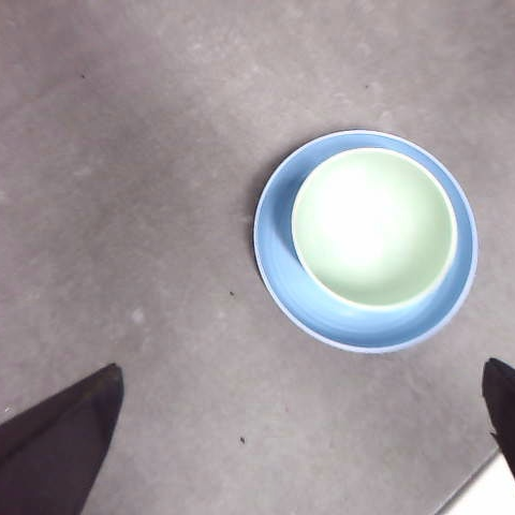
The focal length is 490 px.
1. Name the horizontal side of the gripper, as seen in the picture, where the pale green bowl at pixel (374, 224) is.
right
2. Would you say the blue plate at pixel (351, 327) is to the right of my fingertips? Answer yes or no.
Yes.
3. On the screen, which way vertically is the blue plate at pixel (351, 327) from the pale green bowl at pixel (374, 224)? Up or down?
down
